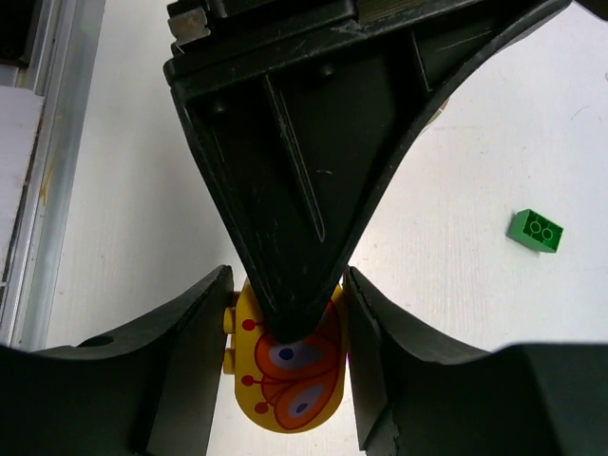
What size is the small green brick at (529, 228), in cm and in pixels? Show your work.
Physical size: about 5.7 cm
Endpoints: (512, 219), (559, 244)
Size in pixels = sqrt((559 - 512)^2 + (244 - 219)^2) = 53 px
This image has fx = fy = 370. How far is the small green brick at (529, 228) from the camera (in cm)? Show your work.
Depth = focal length * physical size / size in pixels = 370 * 5.7 / 53 = 39.8 cm
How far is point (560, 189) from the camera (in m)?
0.452
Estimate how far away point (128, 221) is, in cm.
35.7
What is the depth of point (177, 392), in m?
0.084
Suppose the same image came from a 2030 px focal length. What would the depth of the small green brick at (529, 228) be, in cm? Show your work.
Depth = focal length * physical size / size in pixels = 2030 * 5.7 / 53 = 218.3 cm
